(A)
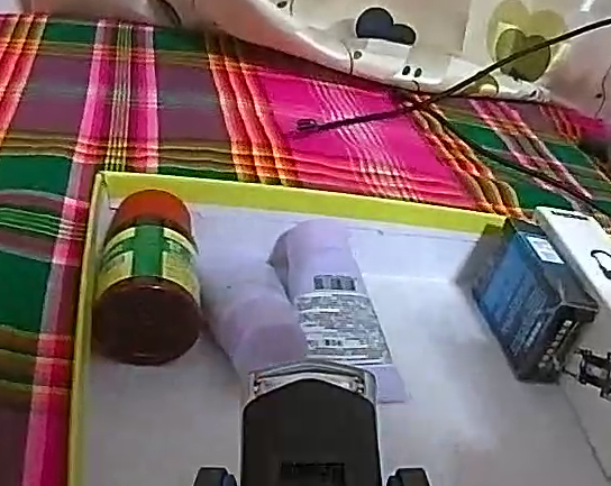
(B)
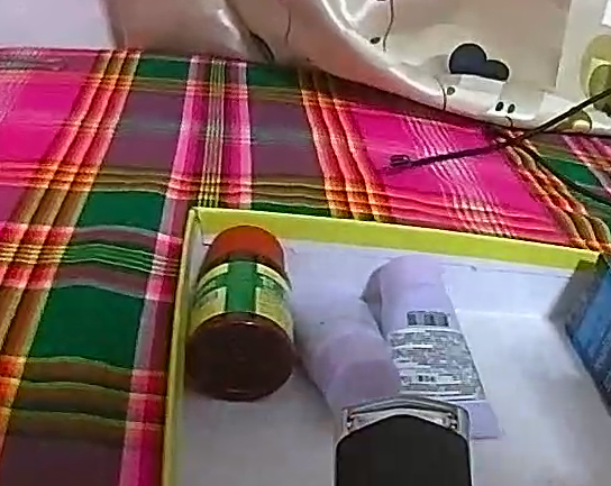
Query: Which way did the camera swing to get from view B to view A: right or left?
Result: right
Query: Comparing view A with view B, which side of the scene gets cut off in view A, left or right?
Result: left
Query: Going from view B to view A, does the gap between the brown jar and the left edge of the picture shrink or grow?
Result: shrink
